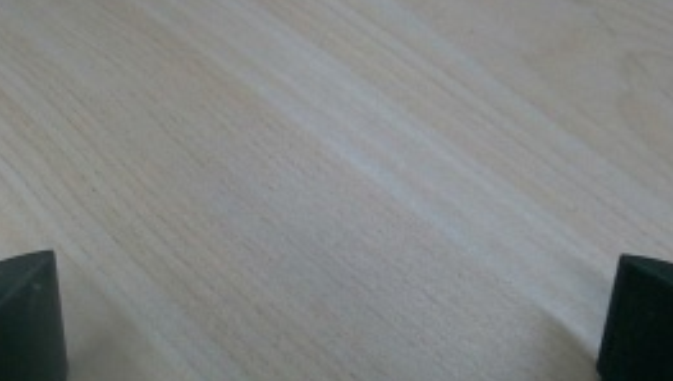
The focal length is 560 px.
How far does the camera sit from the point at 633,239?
0.116 m

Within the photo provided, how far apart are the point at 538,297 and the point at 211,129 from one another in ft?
0.245

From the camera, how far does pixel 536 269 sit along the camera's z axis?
110mm

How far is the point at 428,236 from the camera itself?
0.368ft

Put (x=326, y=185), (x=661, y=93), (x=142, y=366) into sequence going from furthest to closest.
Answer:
(x=661, y=93) > (x=326, y=185) > (x=142, y=366)

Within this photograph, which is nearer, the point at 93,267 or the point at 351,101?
the point at 93,267

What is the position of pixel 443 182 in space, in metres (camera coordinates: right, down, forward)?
(0.022, -0.001, 0.119)

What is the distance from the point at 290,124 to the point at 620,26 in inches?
3.42

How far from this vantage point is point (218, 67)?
13.1 cm

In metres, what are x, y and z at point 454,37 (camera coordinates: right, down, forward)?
(0.028, -0.037, 0.141)

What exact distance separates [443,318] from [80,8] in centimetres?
11.4

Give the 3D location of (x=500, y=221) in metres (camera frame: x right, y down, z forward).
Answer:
(0.032, 0.006, 0.115)

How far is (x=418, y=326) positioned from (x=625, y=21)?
0.099 metres

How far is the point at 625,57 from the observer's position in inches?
5.59

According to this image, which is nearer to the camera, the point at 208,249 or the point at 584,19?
the point at 208,249

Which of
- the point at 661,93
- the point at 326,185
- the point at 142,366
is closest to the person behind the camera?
the point at 142,366

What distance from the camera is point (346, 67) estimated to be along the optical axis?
13.4cm

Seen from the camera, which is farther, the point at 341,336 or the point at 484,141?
the point at 484,141

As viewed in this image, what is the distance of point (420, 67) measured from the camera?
0.135 metres

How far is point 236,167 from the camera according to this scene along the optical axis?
11.7cm

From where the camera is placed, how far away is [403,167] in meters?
0.120

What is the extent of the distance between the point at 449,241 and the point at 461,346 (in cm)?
2.1

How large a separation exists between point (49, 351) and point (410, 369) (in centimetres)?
5.9
